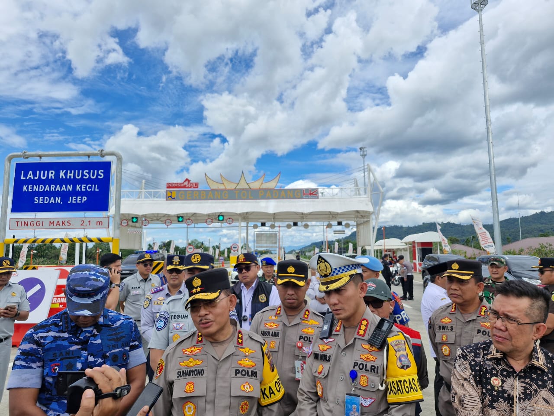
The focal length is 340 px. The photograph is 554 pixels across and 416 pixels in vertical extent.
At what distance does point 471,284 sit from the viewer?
124 inches

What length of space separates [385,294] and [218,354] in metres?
1.68

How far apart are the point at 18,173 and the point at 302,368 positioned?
6675mm

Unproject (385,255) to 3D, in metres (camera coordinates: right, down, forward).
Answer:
(6.55, 2.89, 20.78)

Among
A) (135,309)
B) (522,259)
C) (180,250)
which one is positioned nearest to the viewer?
(135,309)

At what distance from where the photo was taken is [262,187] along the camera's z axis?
27969 mm

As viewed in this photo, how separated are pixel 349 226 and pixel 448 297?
2284 cm

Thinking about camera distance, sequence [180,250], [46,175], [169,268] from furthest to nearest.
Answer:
1. [180,250]
2. [46,175]
3. [169,268]

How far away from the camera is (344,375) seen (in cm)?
216

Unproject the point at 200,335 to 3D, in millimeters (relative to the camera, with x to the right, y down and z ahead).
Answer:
(-508, 845, 2287)

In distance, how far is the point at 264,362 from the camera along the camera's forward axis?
7.41 ft

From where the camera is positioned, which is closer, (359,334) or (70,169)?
(359,334)

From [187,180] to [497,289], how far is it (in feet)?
86.1

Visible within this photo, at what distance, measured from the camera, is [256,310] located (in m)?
4.46

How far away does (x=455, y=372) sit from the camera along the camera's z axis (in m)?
1.98

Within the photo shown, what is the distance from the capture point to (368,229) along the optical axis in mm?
26984

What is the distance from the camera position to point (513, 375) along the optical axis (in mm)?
1812

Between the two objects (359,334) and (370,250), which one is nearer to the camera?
(359,334)

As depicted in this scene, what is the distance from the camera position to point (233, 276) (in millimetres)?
19656

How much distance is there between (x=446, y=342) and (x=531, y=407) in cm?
141

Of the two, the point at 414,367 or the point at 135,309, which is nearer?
the point at 414,367

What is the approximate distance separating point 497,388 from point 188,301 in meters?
1.79

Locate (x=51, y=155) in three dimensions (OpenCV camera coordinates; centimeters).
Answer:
(-441, -102, 672)
